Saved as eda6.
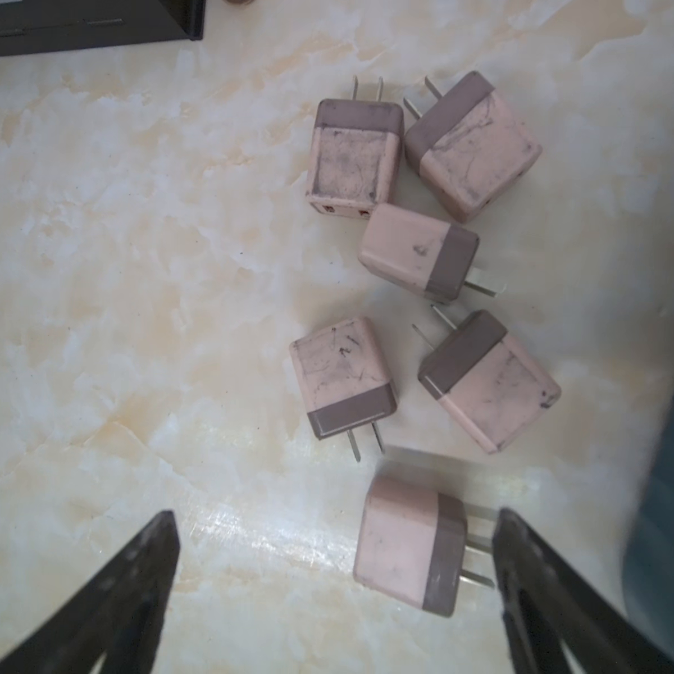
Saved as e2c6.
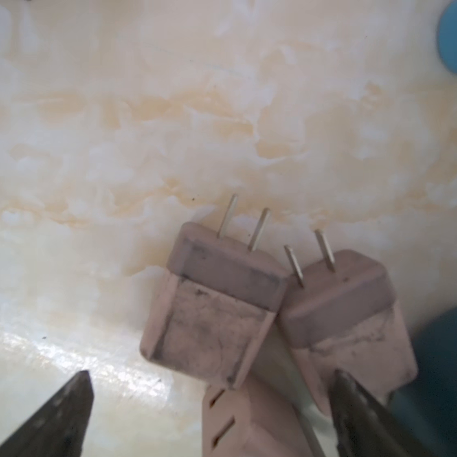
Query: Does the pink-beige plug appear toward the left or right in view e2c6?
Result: Right
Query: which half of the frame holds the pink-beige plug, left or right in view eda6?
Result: Right
